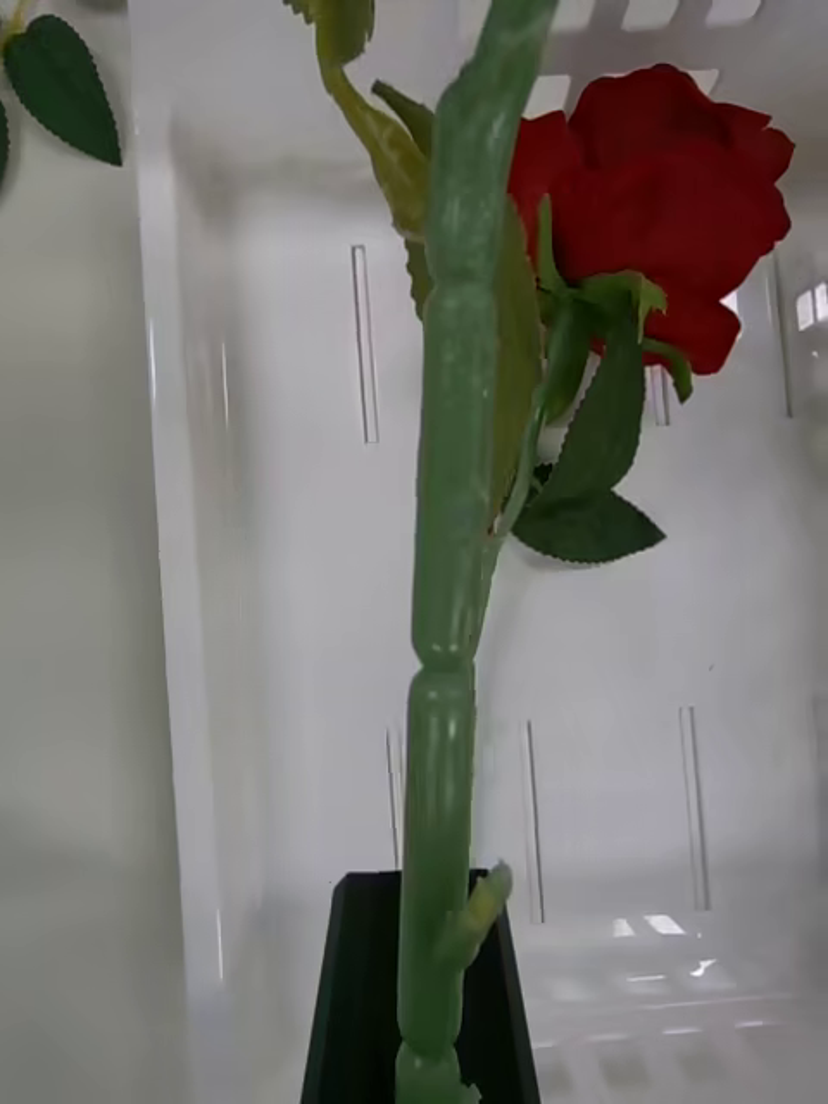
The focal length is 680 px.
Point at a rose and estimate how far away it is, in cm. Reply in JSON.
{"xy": [668, 181], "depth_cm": 18.4}
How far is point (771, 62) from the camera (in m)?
0.215
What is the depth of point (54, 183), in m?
0.255
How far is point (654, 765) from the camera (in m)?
0.244
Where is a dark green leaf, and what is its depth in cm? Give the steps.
Pixel: (50, 71)
Edges: (34, 114), (98, 81)
Apparent span = √((98 - 34)² + (114 - 81)²) = 72 px
Actual span ≈ 2.7 cm
Depth = focal length · actual span / apparent span = 680 · 2.7 / 72 = 25.5 cm
